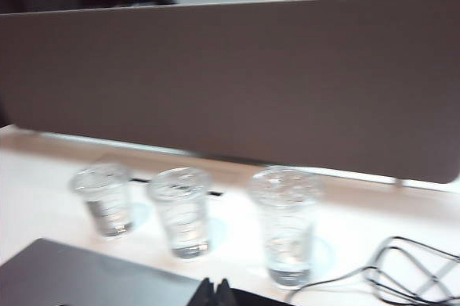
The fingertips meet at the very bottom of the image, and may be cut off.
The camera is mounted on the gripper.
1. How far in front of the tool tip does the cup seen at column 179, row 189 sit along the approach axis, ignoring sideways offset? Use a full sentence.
Looking down the gripper's axis, the fingertips are behind the cup seen at column 179, row 189 by 34.4 centimetres.
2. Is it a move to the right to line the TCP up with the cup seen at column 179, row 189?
no
